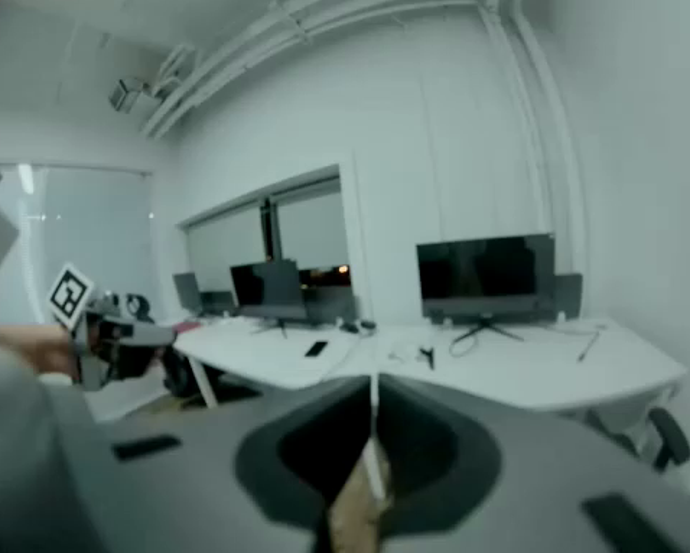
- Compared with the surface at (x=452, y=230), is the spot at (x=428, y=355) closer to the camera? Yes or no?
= yes
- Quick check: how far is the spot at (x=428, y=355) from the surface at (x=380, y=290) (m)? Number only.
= 0.54
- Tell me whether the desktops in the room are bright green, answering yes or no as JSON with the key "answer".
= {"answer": "no"}
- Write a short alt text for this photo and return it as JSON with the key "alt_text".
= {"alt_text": "Wide-angle view past gripper jaws of a white-walled office with black monitors on white desks."}
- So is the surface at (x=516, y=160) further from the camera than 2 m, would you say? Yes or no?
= no
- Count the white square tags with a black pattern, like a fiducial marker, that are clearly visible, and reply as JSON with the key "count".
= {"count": 1}
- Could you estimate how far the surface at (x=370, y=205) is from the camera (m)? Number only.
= 1.24
